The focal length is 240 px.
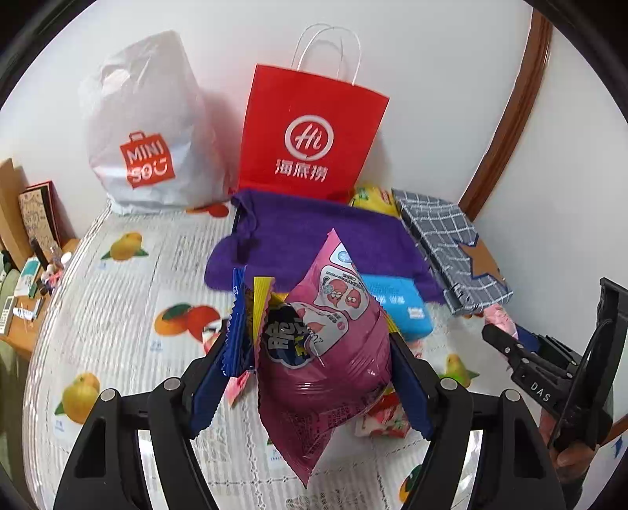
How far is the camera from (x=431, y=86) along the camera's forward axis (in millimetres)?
387

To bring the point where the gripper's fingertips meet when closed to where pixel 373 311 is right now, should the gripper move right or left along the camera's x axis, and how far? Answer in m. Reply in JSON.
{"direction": "right", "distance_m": 0.027}

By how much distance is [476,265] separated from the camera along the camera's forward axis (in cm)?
48.2

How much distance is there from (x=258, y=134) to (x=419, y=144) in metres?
0.414

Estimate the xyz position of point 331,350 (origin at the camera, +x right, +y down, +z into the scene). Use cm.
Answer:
(0.8, 2.9, 8.6)

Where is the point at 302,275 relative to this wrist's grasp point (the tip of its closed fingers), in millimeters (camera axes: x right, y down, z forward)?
(-9, -31, 174)

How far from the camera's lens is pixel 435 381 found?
70 millimetres

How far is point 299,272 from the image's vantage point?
30.6cm

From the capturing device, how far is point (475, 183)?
1.961ft

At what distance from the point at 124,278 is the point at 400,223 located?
20.26 inches

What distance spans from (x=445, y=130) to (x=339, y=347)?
0.660 m

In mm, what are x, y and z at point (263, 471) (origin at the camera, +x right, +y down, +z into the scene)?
(-42, 183, 163)

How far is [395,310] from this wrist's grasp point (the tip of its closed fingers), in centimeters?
17.2

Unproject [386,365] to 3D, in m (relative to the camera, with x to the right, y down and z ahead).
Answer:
(0.032, 0.038, 0.091)

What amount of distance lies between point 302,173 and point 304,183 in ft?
0.074

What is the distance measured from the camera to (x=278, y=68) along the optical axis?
26.7cm

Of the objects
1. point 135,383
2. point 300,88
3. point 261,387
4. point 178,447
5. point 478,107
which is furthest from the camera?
point 478,107

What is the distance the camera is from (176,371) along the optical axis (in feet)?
0.692

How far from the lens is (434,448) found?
4.3 cm

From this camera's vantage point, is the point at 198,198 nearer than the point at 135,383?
No

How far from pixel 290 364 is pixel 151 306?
0.805ft

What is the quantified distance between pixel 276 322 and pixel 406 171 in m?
0.614

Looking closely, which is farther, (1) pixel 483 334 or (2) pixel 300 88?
(2) pixel 300 88

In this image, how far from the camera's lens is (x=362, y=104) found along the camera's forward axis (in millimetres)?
326

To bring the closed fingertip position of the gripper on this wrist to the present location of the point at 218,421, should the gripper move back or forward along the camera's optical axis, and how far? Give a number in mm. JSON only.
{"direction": "forward", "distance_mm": 58}

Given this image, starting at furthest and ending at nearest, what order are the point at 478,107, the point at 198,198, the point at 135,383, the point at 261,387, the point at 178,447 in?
the point at 478,107 → the point at 198,198 → the point at 135,383 → the point at 261,387 → the point at 178,447

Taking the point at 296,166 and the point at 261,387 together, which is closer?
the point at 261,387
